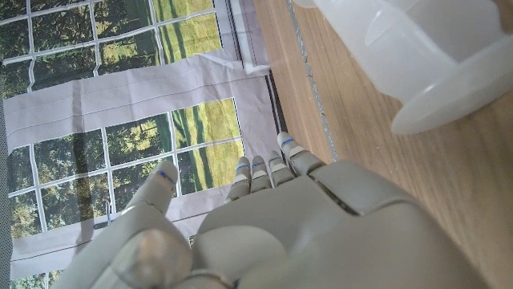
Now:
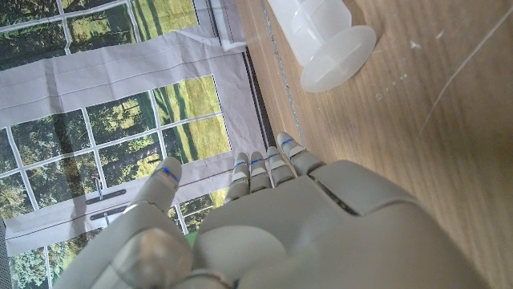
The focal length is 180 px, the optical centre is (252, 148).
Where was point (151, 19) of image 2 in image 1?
[176, 43]
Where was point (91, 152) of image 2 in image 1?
[105, 174]
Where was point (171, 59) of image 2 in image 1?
[192, 81]
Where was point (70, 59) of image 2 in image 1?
[97, 81]
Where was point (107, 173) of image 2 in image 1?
[118, 197]
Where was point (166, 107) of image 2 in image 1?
[183, 130]
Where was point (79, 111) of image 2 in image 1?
[99, 131]
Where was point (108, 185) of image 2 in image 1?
[118, 210]
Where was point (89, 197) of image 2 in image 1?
[97, 221]
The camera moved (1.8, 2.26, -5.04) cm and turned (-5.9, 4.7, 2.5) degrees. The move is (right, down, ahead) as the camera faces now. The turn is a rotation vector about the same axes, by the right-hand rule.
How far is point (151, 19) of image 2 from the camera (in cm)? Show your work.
In image 1: (176, 43)
Lens distortion: small, but non-square pixels can throw off triangulation
Depth ≈ 55.8 cm
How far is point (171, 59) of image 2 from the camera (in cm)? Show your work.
In image 1: (192, 81)
Lens distortion: small, but non-square pixels can throw off triangulation
Depth ≈ 55.3 cm
